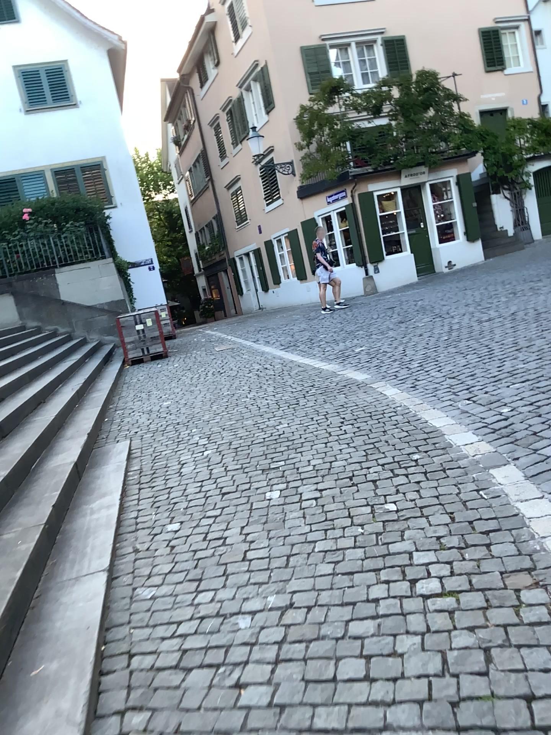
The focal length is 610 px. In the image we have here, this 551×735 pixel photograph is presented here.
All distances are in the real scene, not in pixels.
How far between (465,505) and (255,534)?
3.34 feet

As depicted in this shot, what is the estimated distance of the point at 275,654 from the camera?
6.70ft

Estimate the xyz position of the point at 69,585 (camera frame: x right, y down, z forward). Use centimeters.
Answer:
(-92, 102, 274)

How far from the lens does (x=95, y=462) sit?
4.69 meters

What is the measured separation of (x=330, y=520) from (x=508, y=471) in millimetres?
978

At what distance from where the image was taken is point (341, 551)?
267 cm

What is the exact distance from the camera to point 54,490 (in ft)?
12.7

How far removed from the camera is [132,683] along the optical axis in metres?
2.05

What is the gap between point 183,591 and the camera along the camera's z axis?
2.58 metres

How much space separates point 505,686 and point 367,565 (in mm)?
835

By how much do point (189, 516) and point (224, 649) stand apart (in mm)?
1301

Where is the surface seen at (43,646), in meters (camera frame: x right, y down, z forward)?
(-0.86, 1.07, 2.28)

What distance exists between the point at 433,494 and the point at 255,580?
1051 mm

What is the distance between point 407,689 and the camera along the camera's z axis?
177 cm

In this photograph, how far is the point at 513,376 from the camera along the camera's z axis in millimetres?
4820

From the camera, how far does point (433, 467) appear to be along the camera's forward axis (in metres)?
3.42

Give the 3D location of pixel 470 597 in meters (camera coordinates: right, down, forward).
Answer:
(0.69, 0.84, 2.15)
